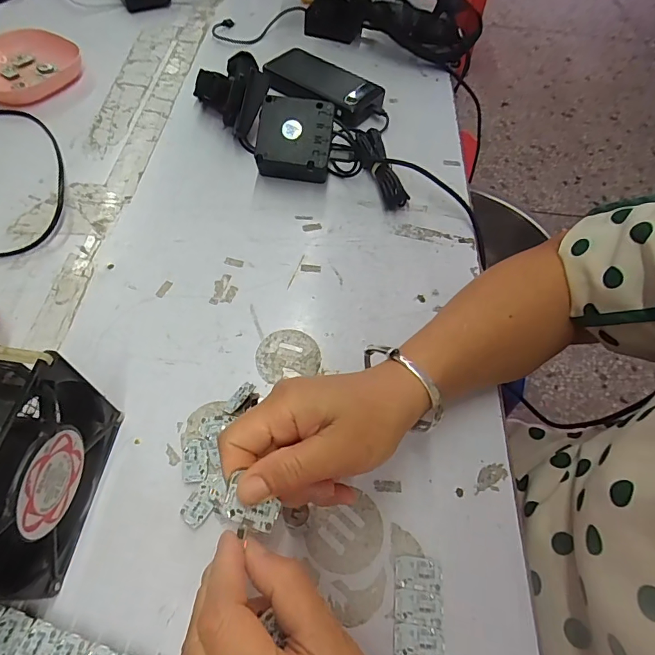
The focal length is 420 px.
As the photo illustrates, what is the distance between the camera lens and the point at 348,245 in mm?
426

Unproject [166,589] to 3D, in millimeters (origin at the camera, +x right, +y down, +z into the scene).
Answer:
(-104, 169, 270)

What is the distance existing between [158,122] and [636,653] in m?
0.627

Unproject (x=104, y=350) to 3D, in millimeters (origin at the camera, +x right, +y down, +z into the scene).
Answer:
(-190, 20, 346)

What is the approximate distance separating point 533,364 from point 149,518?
31.0 cm

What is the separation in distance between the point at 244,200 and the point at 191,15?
0.463m

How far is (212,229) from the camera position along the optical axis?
42.7 cm

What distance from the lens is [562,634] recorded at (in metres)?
0.294

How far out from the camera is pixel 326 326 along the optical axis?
1.241 feet

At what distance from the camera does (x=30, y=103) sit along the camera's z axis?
498 mm

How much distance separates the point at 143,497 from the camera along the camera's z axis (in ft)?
0.970

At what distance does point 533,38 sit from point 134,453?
8.918ft

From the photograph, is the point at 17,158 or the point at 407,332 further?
the point at 17,158

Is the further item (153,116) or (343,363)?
(153,116)

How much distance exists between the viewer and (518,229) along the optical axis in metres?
0.760

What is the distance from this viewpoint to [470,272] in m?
0.422

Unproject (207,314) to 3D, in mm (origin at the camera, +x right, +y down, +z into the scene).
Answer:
(-110, -12, 376)

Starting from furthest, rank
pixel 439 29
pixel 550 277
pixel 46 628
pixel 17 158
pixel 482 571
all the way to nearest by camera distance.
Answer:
pixel 439 29
pixel 17 158
pixel 550 277
pixel 482 571
pixel 46 628

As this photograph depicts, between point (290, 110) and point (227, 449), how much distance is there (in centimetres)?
35.4

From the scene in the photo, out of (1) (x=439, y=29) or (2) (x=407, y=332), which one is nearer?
(2) (x=407, y=332)

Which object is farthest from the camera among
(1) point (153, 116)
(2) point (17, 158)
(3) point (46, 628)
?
(1) point (153, 116)

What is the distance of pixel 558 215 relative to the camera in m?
1.561

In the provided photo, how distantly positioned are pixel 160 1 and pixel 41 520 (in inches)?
31.39
